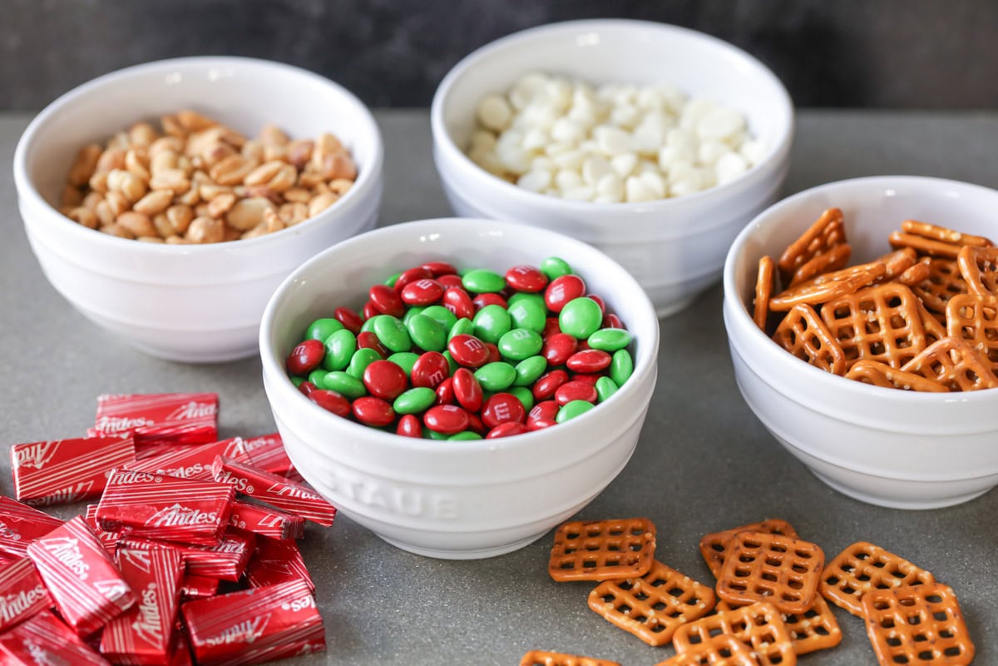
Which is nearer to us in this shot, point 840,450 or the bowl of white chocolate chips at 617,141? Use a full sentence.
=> Depth-wise, of point 840,450 and the bowl of white chocolate chips at 617,141, the nearer is point 840,450.
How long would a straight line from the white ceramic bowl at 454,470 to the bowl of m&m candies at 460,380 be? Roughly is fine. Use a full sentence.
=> The straight-line distance between the white ceramic bowl at 454,470 and the bowl of m&m candies at 460,380 is 4 centimeters.
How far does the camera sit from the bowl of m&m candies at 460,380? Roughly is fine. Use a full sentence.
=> The depth of the bowl of m&m candies at 460,380 is 50 centimeters.
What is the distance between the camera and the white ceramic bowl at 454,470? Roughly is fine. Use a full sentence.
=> The range from the camera to the white ceramic bowl at 454,470 is 47 centimeters.
